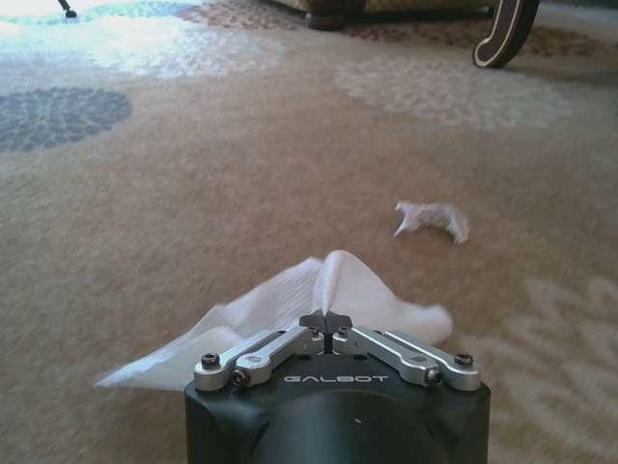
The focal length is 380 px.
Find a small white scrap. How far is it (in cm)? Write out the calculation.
Location: (435, 218)
Endpoints: (401, 217), (468, 226)
Size in the image = sqrt((468 - 401)^2 + (226 - 217)^2) = 68 px
Physical size ≈ 6.3 cm
Depth = focal length * physical size / size in the image = 380 * 6.3 / 68 = 35.2 cm
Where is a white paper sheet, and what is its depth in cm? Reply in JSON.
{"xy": [291, 308], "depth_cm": 27.5}
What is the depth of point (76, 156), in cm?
46.0
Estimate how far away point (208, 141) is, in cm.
50.6
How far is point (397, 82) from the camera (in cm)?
74.7
